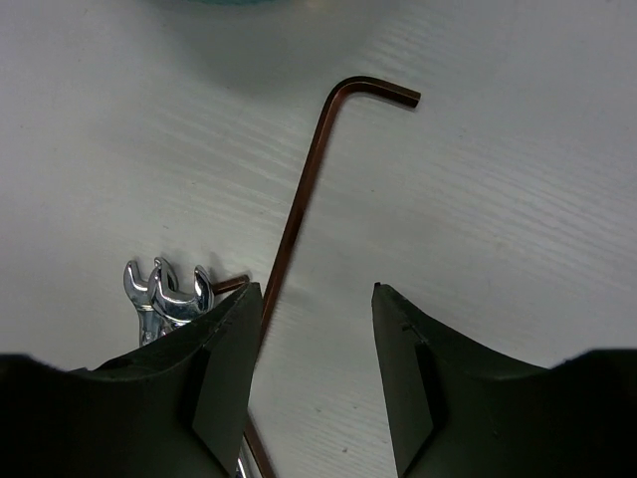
Looking at point 369,69 and point 40,313, the camera sits closer to point 369,69.
Of point 521,158 and point 281,337, the camera is farther from point 281,337.
The distance between the lens and point 452,225 is 16.2cm.
